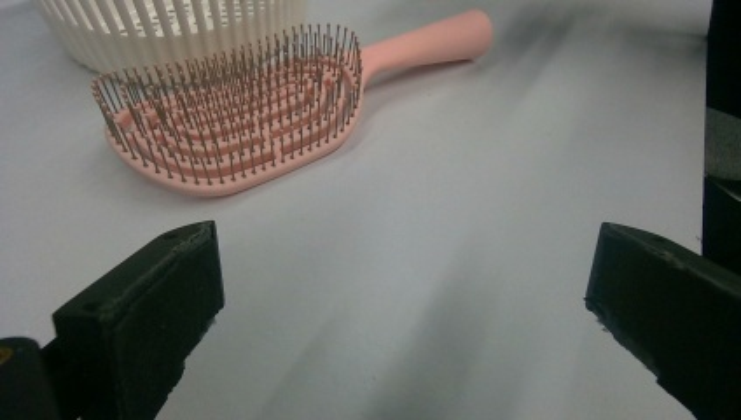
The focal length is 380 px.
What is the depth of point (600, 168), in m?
0.214
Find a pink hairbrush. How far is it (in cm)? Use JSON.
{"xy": [222, 119], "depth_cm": 17.9}
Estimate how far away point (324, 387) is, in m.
0.128
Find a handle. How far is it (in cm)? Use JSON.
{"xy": [453, 39], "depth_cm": 23.4}
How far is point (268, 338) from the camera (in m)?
0.135
